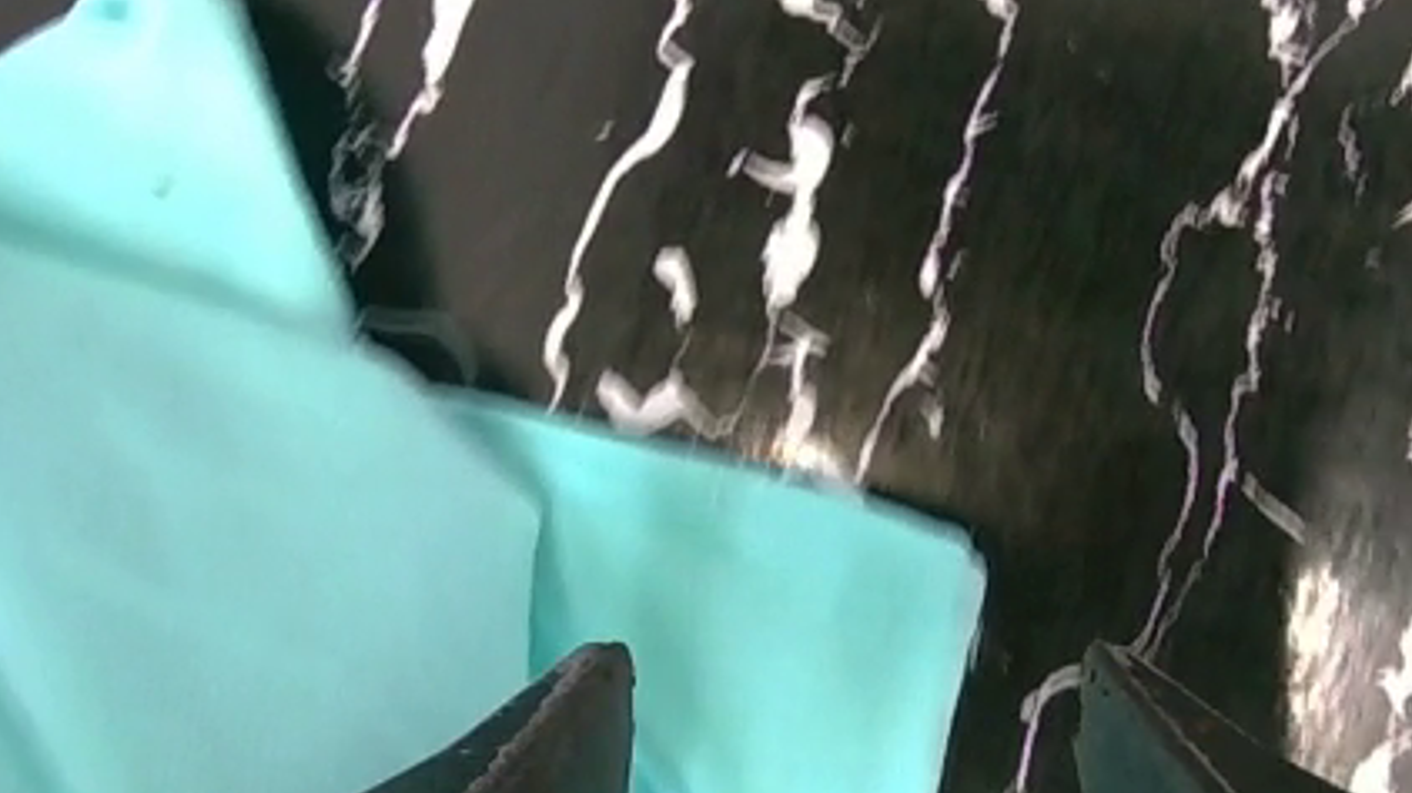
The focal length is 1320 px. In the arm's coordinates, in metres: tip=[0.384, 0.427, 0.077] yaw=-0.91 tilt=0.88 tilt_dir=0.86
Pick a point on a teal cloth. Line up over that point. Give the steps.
Teal cloth: at (155, 570)
Where the gripper would land: (937, 629)
Error right in the picture ≈ -0.097 m
Error up in the picture ≈ 0.012 m
Picture right, in the arm's axes = (cos(yaw), sin(yaw)) = (cos(-0.91), sin(-0.91)) = (0.614, -0.790)
Picture up, in the arm's axes = (-sin(yaw), cos(yaw)) = (0.790, 0.614)
Move = error right × picture right + error up × picture up = -0.097 × (0.614, -0.790) + 0.012 × (0.790, 0.614) = (-0.050, 0.084) m
Goal = tip + move = (0.384, 0.427) + (-0.050, 0.084) = (0.334, 0.511) m
Distance to move = √((-0.050)² + 0.084²) = 0.098 m
Lined up before the move (within 0.02 m)? 0.098 ≥ 0.02, so no
